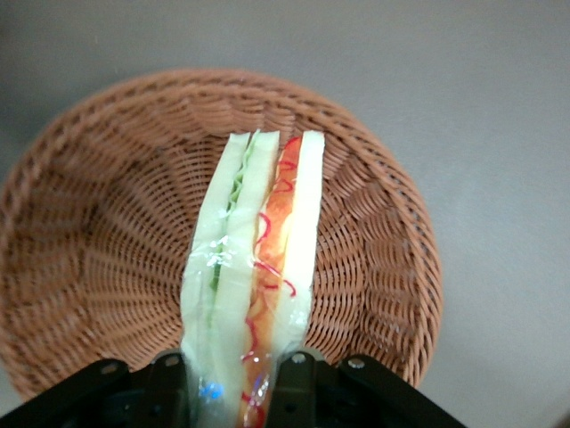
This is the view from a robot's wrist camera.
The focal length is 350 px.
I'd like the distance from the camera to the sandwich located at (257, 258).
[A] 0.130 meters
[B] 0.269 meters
A
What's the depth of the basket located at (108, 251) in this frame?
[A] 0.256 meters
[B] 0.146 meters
A
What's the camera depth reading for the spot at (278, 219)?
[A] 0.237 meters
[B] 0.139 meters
B
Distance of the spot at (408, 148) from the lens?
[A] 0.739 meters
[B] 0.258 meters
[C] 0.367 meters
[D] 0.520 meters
B
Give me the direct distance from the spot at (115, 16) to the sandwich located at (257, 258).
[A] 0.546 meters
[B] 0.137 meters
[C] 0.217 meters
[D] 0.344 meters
C
